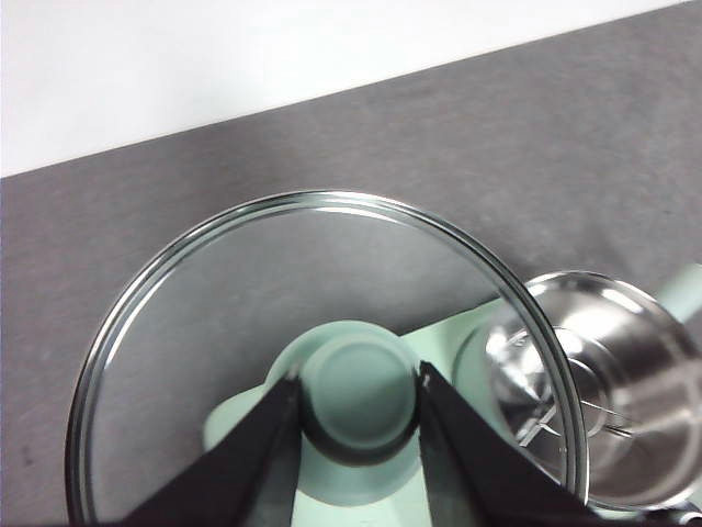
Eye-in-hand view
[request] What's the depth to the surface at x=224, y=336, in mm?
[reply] 450 mm
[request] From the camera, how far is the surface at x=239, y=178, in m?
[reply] 0.536 m
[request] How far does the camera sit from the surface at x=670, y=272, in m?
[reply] 0.535 m
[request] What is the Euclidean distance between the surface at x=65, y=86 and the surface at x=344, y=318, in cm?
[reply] 32.6 cm
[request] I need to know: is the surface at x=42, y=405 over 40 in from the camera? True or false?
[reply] false
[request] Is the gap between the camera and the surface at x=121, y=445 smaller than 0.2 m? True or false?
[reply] false
